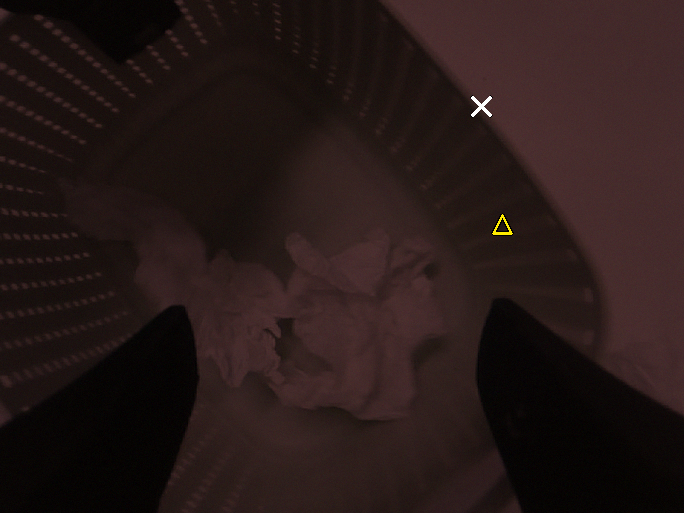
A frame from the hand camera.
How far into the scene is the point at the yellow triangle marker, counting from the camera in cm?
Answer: 25.3 centimeters
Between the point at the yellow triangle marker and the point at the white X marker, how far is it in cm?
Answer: 7.0 centimeters
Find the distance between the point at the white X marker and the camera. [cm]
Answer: 28.2 centimeters
